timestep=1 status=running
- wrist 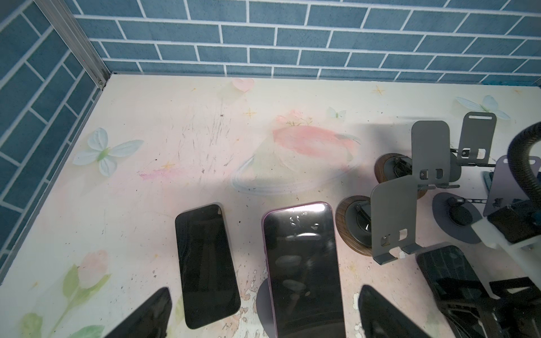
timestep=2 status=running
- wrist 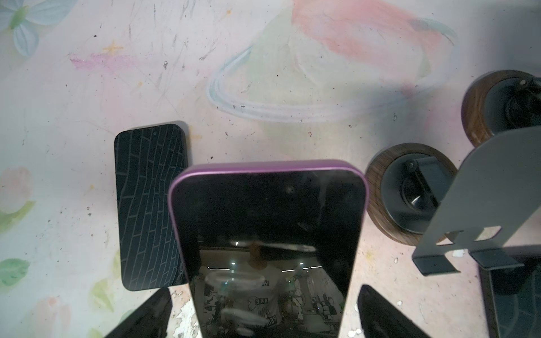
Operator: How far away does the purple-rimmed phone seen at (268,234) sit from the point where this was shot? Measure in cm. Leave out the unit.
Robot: 7
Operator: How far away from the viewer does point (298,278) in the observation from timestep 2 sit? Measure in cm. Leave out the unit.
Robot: 8
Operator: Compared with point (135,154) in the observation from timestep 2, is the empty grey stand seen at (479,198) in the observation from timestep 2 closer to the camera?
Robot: Yes.
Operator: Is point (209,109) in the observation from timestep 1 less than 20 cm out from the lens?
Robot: No.
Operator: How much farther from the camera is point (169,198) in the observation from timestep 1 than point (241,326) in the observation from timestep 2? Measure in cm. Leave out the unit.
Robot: 23
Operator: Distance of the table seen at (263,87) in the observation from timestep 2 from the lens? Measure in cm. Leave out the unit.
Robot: 21
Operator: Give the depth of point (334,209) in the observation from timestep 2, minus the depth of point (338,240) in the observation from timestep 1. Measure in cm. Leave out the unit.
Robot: -23
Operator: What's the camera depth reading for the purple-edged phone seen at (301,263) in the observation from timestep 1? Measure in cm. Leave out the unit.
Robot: 18
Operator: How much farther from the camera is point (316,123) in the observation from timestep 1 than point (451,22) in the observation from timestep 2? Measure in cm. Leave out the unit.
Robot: 20
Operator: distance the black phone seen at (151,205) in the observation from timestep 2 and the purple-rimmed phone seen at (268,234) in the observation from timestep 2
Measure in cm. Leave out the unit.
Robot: 17
